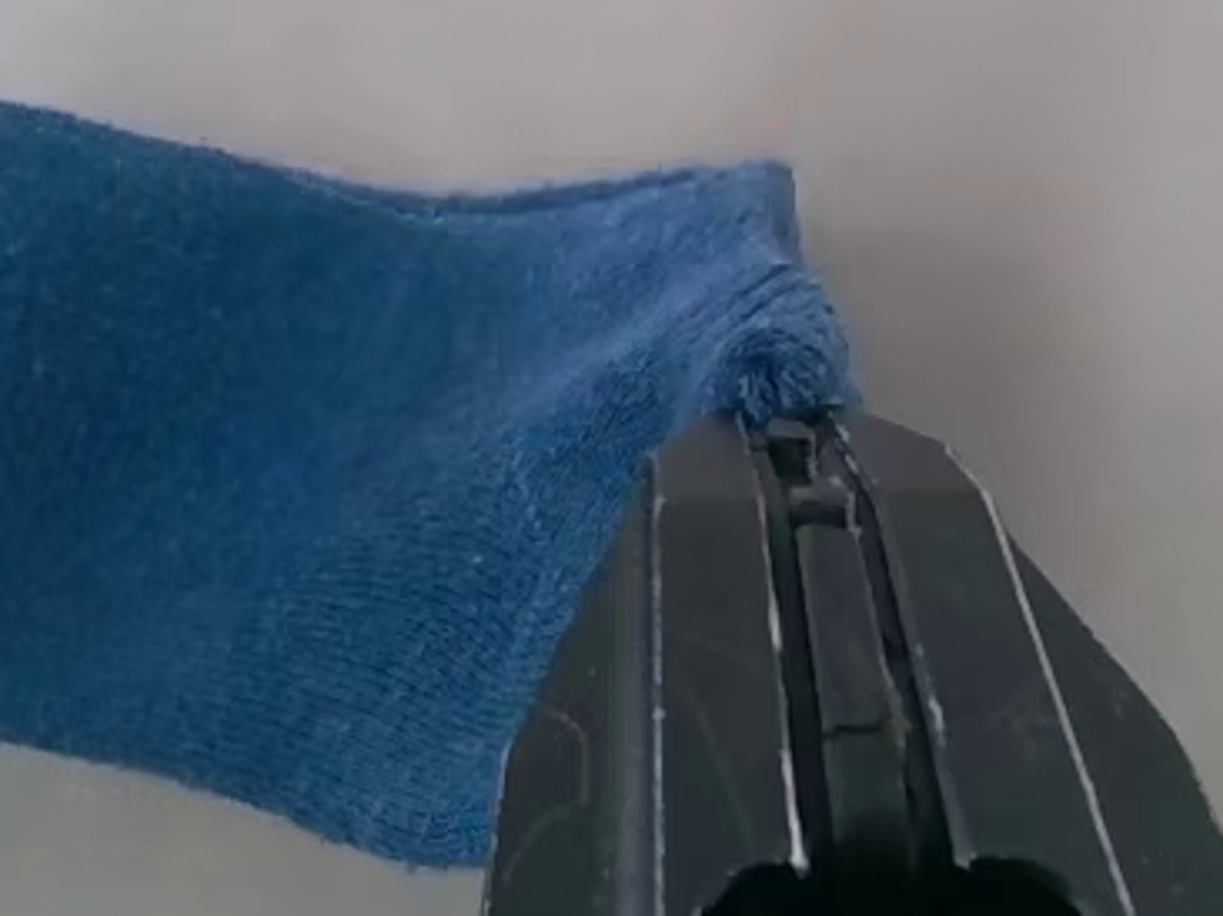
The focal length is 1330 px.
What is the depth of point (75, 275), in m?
0.14
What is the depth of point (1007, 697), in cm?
6.3
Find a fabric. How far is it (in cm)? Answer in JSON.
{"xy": [212, 469], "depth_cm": 14.5}
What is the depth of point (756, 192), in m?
0.14
